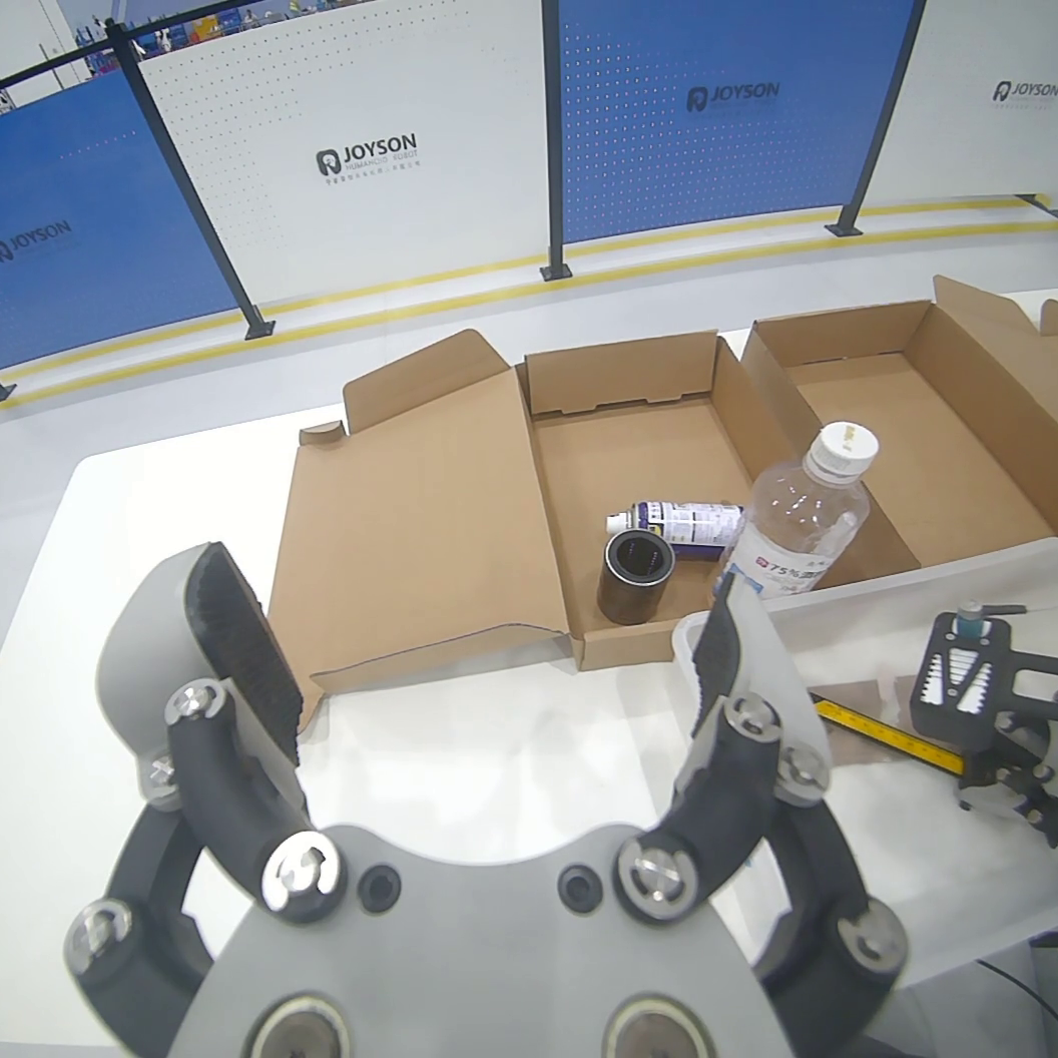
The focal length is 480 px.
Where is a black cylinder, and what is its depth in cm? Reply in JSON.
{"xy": [637, 560], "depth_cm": 37.1}
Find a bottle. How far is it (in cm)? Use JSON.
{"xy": [807, 508], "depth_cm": 27.8}
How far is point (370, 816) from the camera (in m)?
0.347
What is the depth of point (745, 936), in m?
0.280
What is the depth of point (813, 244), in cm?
213.6
